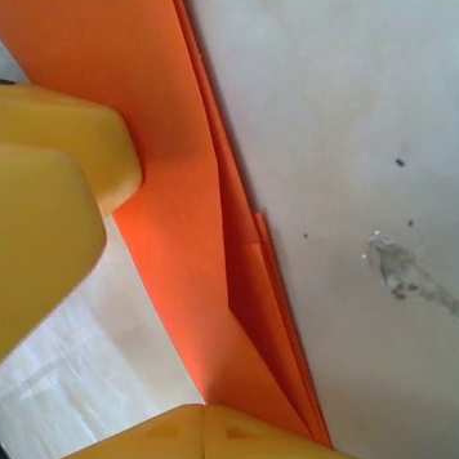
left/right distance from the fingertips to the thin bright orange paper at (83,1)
0.8 inches to the left

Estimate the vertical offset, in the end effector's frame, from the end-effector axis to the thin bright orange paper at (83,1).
2.8 inches up

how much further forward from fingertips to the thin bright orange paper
approx. 1.1 inches

